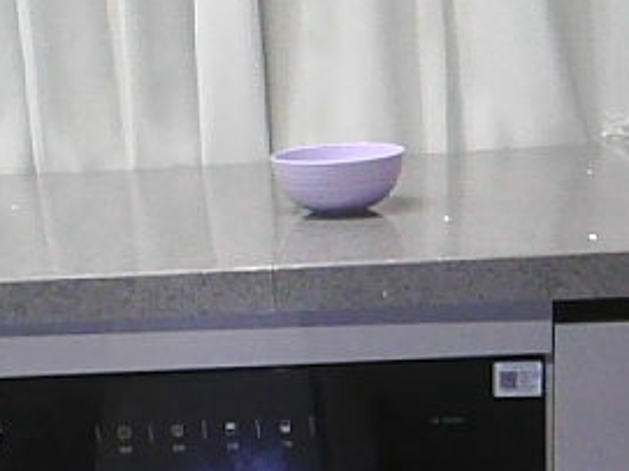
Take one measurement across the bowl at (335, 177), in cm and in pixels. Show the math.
True span ≈ 12.0 cm
Endpoints: (278, 182), (398, 173)
Apparent span = √((398 - 278)² + (182 - 173)²) = 120 px
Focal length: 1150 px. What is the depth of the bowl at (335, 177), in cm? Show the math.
Distance from the camera = focal length × true span / apparent span = 1150 × 12.0 / 120 = 115.0 cm
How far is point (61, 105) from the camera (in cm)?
154.8
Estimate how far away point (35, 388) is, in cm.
92.7
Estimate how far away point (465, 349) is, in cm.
88.8
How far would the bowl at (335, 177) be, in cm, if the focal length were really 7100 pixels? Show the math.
Distance from the camera = focal length × true span / apparent span = 7100 × 12.0 / 120 = 710.0 cm
